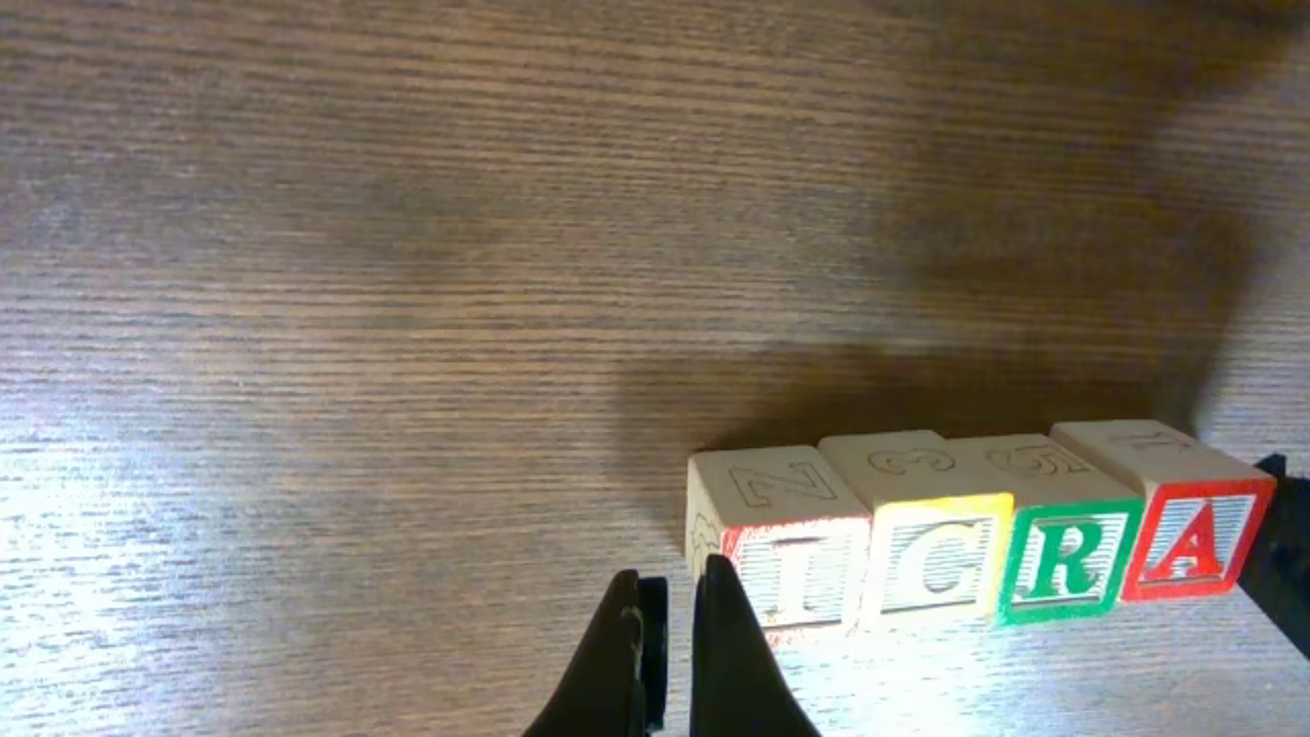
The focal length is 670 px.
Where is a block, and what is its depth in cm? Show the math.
Position in the image: (1208, 494)
Endpoints: (1161, 425), (1168, 596)
Apparent span = sqrt((1168 - 1161)^2 + (596 - 425)^2) = 171 px
True span ≈ 3.9 cm
Depth = focal length * true span / apparent span = 670 * 3.9 / 171 = 15.3 cm
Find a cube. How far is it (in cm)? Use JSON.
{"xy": [938, 504], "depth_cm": 12.9}
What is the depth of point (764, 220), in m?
0.136
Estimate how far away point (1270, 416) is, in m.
0.175
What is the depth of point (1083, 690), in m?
0.199
